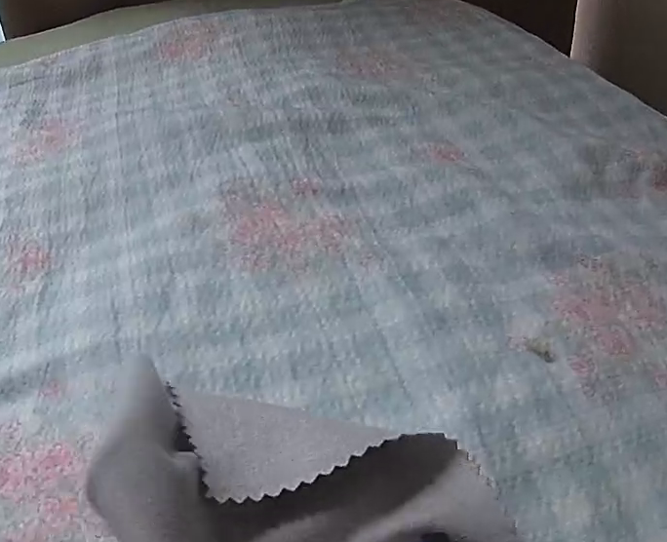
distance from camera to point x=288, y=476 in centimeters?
11.4 centimeters
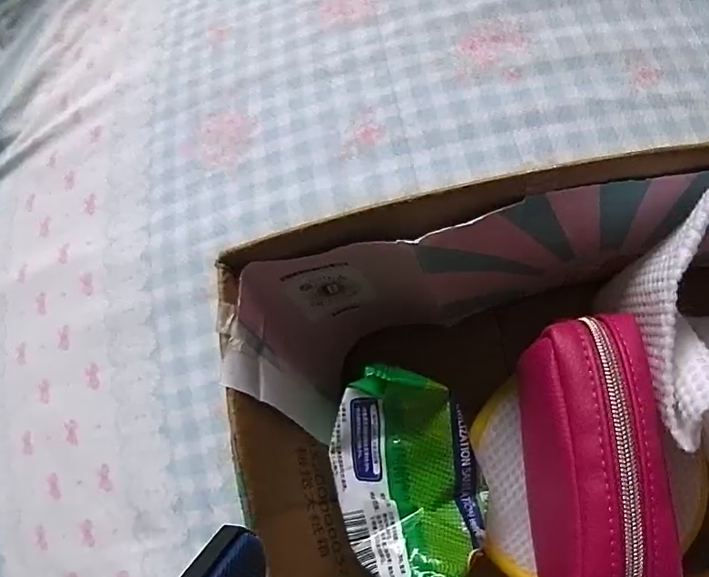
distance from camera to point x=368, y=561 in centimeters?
17.8 centimeters
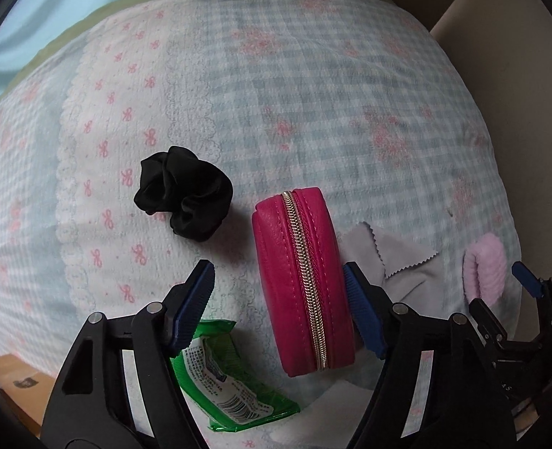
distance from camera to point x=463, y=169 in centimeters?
17.3 centimeters
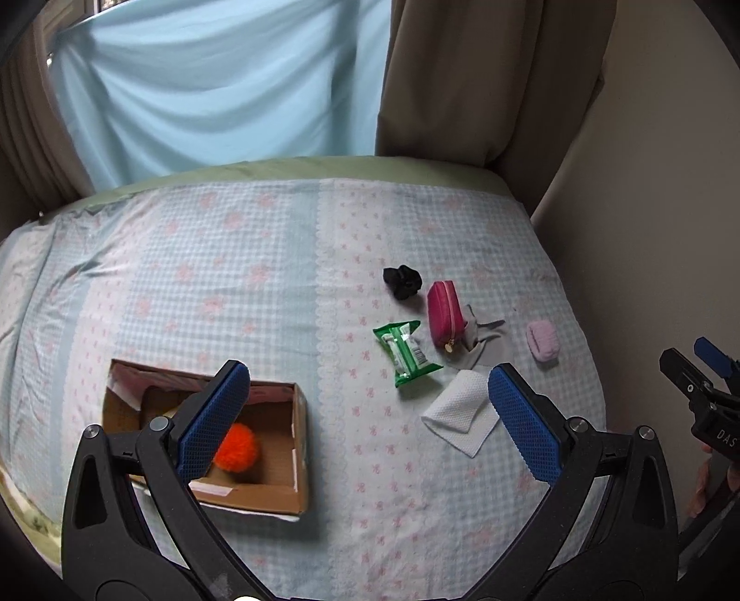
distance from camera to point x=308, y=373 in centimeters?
42.3 centimeters
